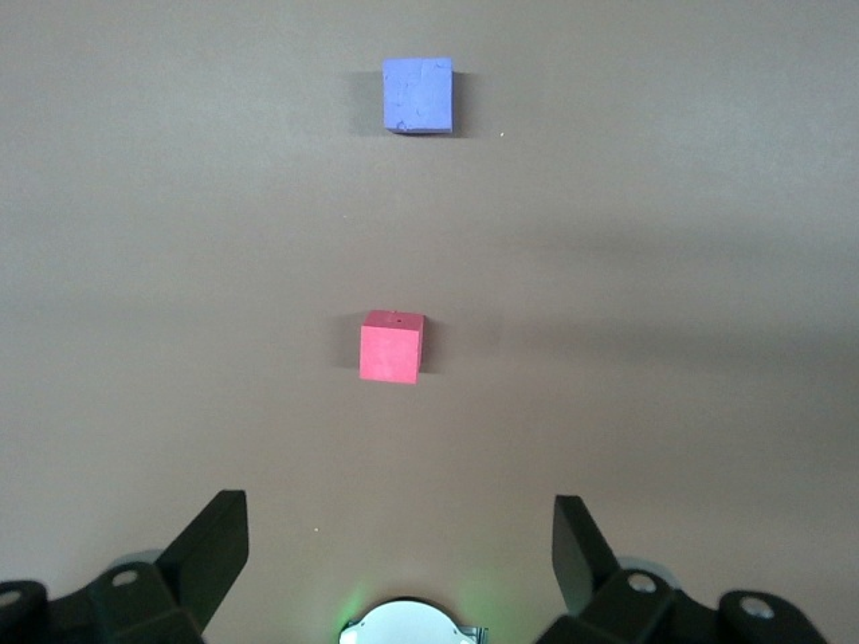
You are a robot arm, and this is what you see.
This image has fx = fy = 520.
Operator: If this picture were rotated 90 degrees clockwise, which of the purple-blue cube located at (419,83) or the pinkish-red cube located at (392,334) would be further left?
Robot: the pinkish-red cube
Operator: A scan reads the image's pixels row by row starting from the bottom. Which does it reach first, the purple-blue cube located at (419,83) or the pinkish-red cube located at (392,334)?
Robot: the pinkish-red cube
